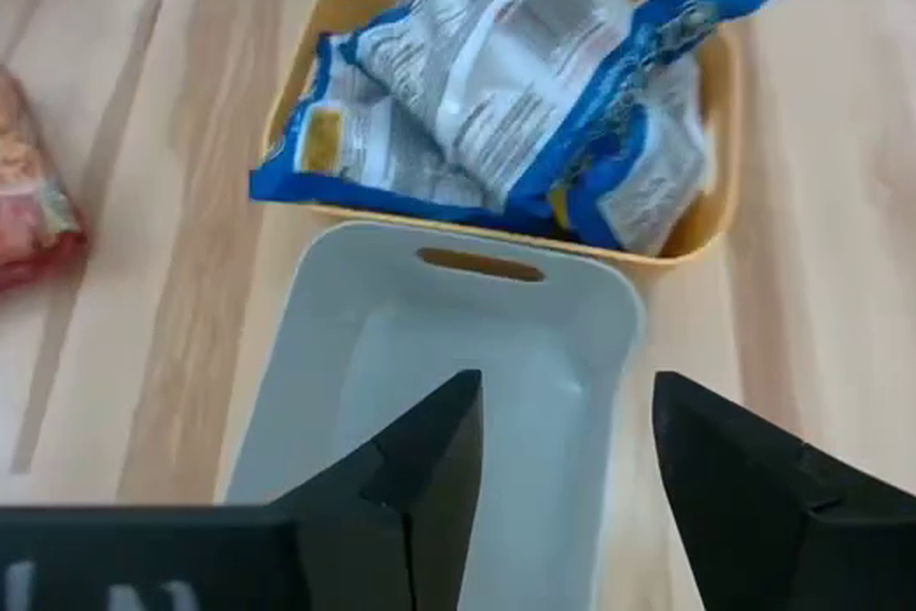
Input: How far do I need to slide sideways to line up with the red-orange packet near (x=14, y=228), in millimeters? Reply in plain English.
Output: For the red-orange packet near (x=14, y=228): 272 millimeters to the left.
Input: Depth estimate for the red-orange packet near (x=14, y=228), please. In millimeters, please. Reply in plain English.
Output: Close to 293 millimeters.
